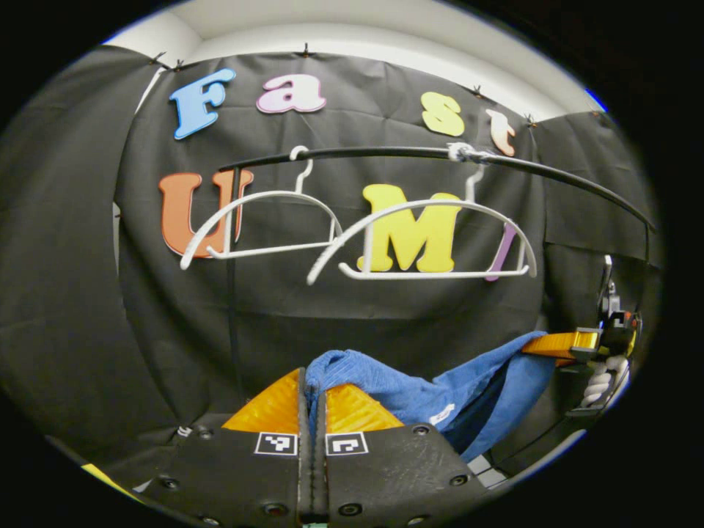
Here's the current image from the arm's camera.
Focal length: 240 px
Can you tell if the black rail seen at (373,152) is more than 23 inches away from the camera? No
